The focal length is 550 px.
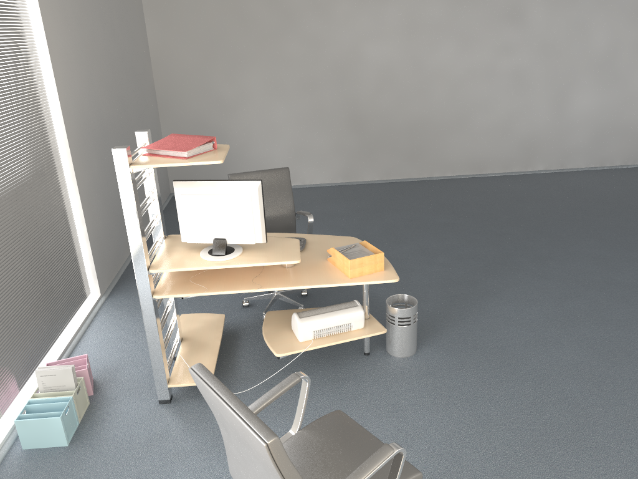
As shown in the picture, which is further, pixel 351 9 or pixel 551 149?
pixel 551 149

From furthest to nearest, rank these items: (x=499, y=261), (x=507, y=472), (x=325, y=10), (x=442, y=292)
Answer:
(x=325, y=10)
(x=499, y=261)
(x=442, y=292)
(x=507, y=472)

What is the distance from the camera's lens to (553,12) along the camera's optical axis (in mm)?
7002

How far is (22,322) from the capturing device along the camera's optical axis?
3.48 meters

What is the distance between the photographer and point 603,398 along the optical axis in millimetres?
3213

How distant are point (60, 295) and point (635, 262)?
188 inches

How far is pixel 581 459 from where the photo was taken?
2781mm

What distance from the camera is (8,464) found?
2.94 m

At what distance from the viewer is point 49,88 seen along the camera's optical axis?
159 inches

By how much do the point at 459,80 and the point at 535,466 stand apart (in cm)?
557

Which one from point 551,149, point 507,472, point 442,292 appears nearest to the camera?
point 507,472

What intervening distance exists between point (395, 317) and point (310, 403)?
2.58 ft

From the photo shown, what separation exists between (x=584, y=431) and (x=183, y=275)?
241 cm

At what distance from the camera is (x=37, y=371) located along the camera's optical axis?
126 inches

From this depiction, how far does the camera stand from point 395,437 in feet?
9.82

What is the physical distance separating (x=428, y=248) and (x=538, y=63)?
138 inches

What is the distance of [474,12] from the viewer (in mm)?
6948

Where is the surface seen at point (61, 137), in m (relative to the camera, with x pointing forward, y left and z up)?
(4.18, 1.95, 0.77)

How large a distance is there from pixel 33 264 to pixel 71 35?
1927 mm

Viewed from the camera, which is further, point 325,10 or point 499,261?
point 325,10

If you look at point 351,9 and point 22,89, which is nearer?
point 22,89

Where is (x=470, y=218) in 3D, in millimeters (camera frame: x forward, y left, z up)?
(6143, -1687, 232)

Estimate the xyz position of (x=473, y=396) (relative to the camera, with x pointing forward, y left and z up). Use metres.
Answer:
(3.28, -0.92, -0.93)
